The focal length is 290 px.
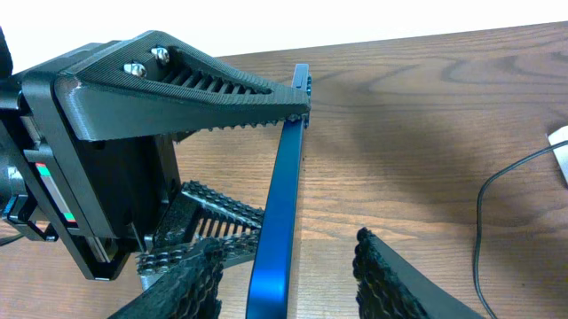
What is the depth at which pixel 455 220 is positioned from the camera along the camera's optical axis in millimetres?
385

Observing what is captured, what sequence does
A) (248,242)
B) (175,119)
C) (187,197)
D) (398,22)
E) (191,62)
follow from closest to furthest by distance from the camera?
(175,119) → (191,62) → (248,242) → (187,197) → (398,22)

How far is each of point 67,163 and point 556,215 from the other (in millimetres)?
510

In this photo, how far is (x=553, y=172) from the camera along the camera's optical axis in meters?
0.388

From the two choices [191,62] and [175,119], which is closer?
[175,119]

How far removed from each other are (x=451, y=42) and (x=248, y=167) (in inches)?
16.40

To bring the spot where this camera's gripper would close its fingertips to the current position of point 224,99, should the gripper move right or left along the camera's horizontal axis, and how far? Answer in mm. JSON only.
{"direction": "left", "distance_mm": 21}

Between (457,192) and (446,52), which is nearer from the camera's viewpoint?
(457,192)

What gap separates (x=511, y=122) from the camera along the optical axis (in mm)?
426

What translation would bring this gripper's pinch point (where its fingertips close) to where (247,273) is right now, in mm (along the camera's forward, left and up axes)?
(307, 48, -126)

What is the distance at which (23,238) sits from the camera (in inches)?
19.05

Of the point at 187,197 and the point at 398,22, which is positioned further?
the point at 398,22

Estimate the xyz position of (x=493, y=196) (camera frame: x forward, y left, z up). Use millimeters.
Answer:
(389, -290, -52)

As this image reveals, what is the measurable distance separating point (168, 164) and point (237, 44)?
0.444 m

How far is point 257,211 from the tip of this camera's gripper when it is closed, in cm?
8.1

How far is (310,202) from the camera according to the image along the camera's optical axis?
0.428 meters

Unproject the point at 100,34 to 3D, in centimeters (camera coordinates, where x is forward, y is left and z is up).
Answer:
(52.7, 33.4, 23.0)

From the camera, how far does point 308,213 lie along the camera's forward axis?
16.58 inches

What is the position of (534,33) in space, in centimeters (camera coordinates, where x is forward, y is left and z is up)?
(48.0, -42.6, 21.1)

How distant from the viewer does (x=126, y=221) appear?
13.1cm

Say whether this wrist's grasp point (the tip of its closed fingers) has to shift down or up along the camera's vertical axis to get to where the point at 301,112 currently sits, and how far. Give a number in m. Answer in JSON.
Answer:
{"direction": "up", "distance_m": 0.054}

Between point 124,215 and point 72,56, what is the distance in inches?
2.71

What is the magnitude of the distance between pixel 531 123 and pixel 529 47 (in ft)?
0.484

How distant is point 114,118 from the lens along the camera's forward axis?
0.092 metres

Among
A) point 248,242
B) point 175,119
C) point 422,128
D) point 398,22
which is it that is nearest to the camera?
point 175,119

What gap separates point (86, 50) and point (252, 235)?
0.113 metres

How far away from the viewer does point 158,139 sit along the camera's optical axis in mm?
151
